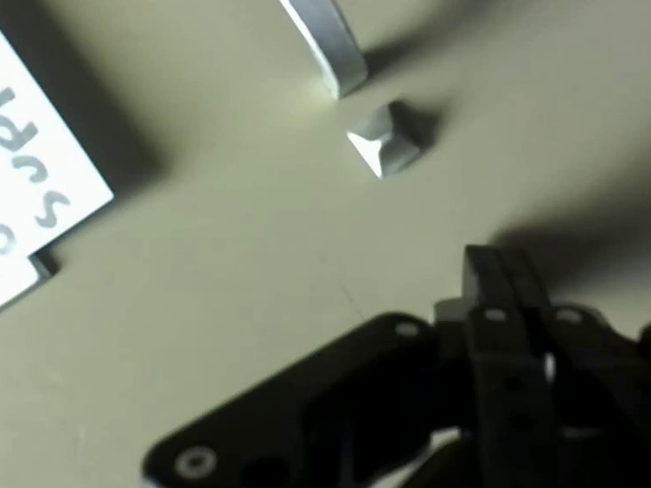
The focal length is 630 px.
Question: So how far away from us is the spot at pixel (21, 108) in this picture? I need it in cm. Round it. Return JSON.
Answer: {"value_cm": 17}

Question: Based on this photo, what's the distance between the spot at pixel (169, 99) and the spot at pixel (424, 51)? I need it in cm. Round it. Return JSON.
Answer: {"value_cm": 7}

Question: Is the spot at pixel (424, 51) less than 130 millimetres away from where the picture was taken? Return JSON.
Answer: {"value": false}

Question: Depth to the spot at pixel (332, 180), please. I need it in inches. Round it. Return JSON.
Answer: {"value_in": 7}

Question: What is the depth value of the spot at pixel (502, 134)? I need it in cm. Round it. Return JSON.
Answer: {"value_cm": 18}

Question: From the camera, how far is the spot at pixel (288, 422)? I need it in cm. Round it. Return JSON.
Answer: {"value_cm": 9}

